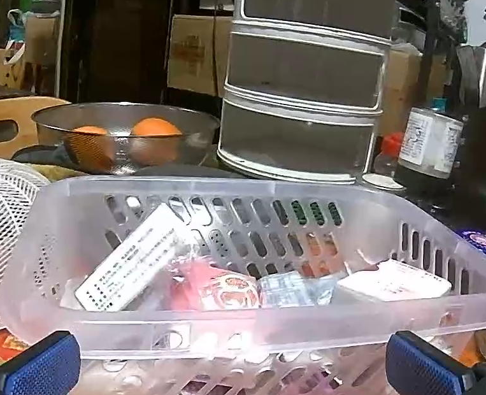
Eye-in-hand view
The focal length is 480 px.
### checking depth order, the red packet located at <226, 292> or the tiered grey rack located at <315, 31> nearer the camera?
The red packet

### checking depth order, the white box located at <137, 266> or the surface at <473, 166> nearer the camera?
The white box located at <137, 266>

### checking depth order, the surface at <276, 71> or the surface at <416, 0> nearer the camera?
The surface at <276, 71>

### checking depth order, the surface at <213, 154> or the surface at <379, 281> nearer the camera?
The surface at <379, 281>

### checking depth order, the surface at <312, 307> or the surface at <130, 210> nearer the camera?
The surface at <312, 307>

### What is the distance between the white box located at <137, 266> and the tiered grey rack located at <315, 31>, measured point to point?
445 mm

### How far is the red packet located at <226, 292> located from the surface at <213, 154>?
484 mm

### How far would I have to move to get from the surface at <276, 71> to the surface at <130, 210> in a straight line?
353 mm

